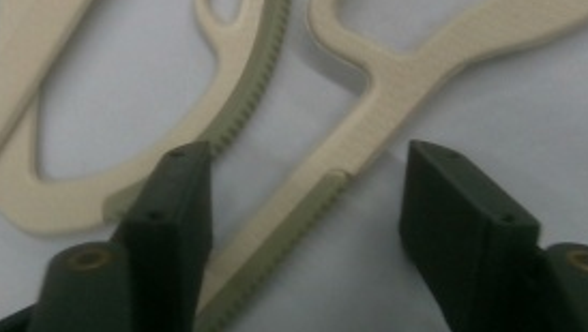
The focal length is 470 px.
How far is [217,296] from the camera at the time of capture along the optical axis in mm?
107

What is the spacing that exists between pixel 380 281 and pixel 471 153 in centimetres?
3.7

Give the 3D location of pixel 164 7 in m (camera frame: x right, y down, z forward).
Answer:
(-0.034, -0.041, 0.117)

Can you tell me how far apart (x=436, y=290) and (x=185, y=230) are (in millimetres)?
43

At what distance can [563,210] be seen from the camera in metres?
0.112

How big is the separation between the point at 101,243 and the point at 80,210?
46 millimetres

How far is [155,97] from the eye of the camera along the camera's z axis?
0.373 ft

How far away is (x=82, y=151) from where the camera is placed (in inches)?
4.40

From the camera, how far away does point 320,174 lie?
112 millimetres

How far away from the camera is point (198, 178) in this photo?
3.18 inches

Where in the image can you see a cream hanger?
(413,82)

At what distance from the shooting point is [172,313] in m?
0.070

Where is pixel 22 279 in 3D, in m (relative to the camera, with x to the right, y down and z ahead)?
(-0.064, 0.027, 0.107)

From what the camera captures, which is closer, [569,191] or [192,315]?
[192,315]

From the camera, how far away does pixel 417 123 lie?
114 millimetres

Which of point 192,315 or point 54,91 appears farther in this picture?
point 54,91

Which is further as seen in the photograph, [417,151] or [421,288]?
[421,288]

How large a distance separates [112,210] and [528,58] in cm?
10.4
